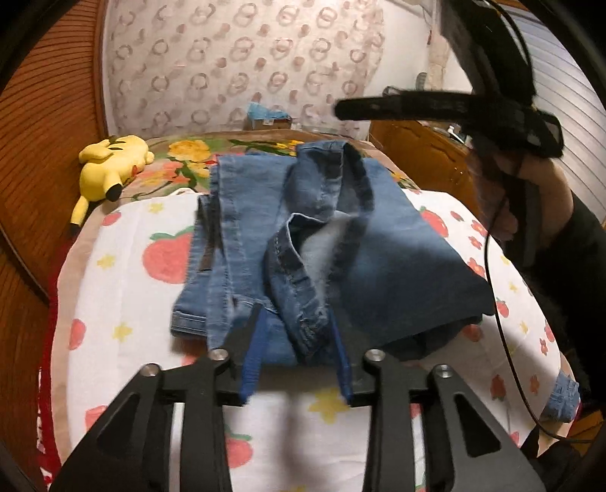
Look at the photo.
Tell me how far it is between the surface at 182,259 and the surface at 330,78. Roughly is fine.
Answer: 2.0 metres
Tell me how far it is between the surface at 296,74 and the surface at 426,158. Roughly is fine.
Answer: 1.2 metres
Tell me how far it is between the surface at 418,134 and the surface at 205,375. Roughly is fine.
Answer: 2.0 metres
Looking at this photo, what's the depth of the surface at 296,74? Roughly is fine.
Answer: 1.5 metres
